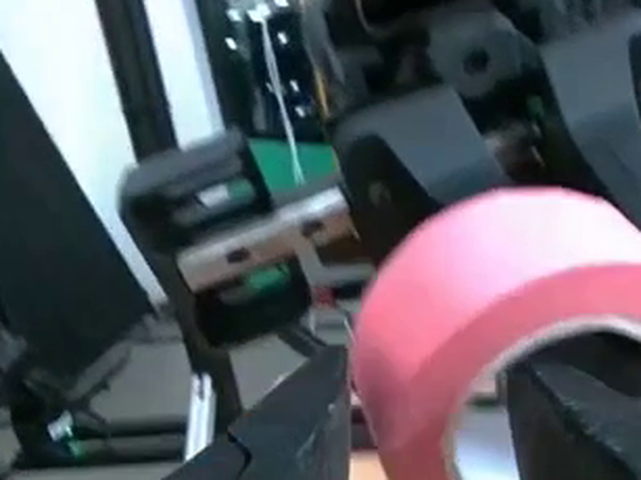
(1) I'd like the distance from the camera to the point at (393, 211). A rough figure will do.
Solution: Approximately 16 cm.
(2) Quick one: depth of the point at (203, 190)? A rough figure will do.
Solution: Looks like 18 cm.
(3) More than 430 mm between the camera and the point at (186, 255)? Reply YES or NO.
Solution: NO
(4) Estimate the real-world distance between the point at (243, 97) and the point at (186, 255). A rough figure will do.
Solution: About 384 cm apart.
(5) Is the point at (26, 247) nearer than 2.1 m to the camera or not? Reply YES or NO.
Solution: NO
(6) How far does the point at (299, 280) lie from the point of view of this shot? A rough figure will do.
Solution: 19 cm or so.
